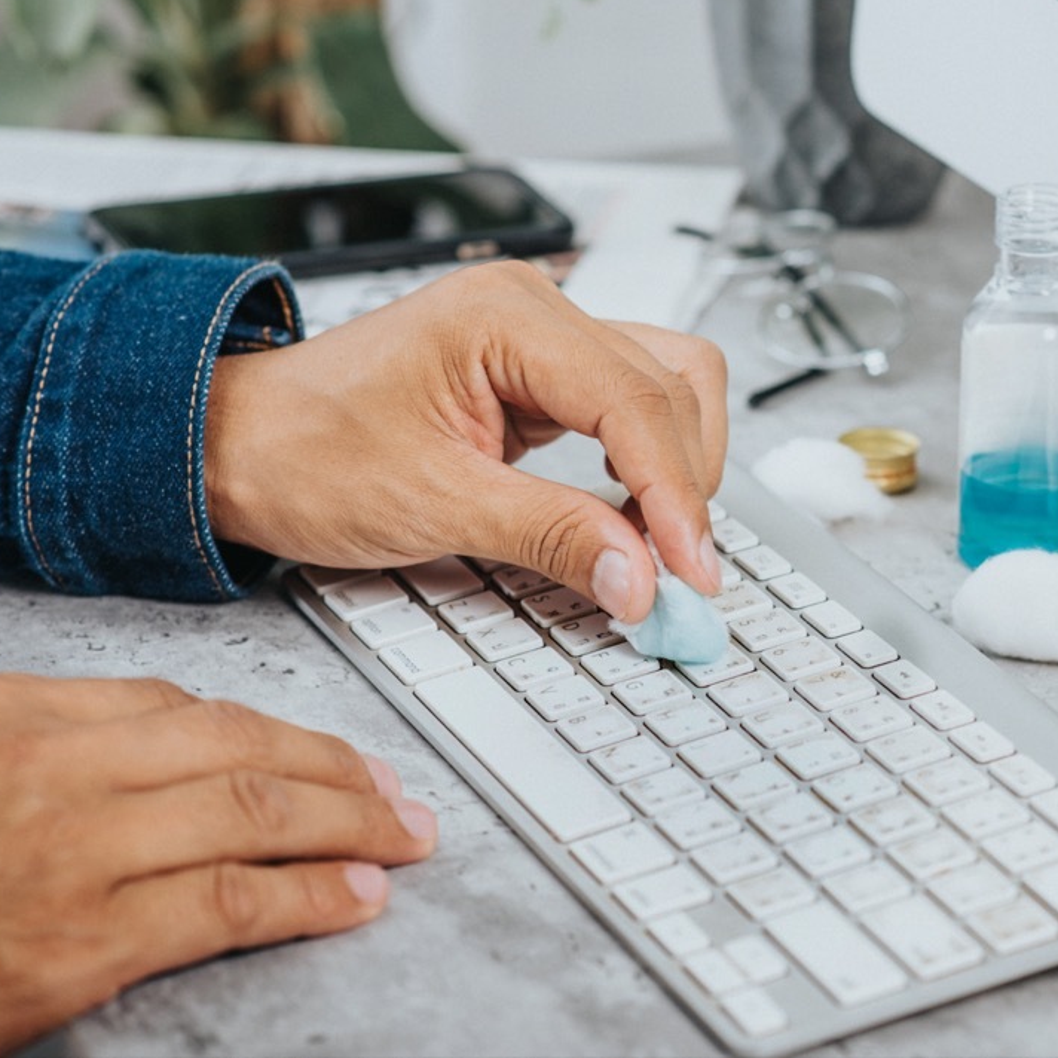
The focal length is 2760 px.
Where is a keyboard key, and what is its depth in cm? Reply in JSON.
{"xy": [523, 755], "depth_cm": 64.2}
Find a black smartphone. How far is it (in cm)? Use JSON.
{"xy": [351, 223], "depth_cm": 96.1}
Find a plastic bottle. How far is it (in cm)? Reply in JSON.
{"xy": [1030, 390], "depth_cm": 74.5}
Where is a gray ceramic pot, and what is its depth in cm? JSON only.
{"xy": [807, 103], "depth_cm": 99.8}
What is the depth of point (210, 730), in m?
0.612
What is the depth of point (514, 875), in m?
0.622
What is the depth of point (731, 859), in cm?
60.3
